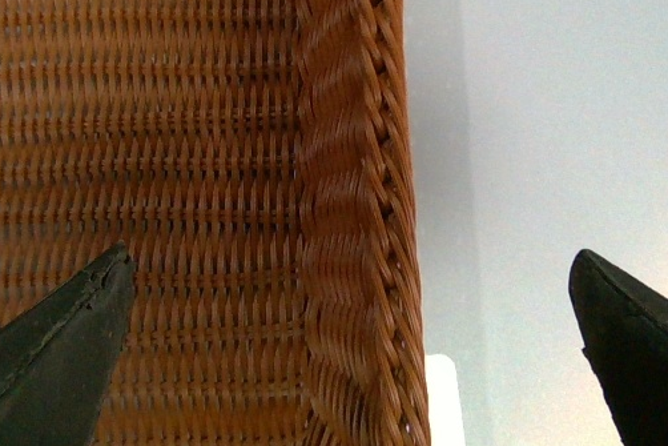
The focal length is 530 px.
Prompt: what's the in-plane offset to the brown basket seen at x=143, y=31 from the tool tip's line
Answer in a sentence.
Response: Jog 3.0 in to the left and 0.0 in up.

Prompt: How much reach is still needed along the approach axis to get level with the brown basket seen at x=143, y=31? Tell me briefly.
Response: Something like 5.5 in.

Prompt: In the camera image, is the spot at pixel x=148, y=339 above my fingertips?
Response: No.

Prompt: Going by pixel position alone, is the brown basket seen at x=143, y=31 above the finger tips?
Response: Yes.

